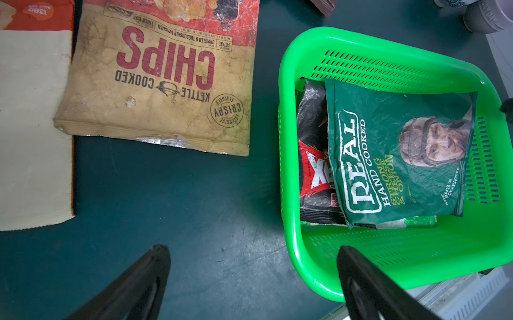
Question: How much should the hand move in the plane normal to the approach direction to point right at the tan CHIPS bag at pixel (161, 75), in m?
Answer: Left 0.114m, then up 0.071m

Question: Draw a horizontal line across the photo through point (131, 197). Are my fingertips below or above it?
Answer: Below

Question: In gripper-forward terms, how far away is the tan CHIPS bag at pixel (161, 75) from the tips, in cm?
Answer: 17.6cm

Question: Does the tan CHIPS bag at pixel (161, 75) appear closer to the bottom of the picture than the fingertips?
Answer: No

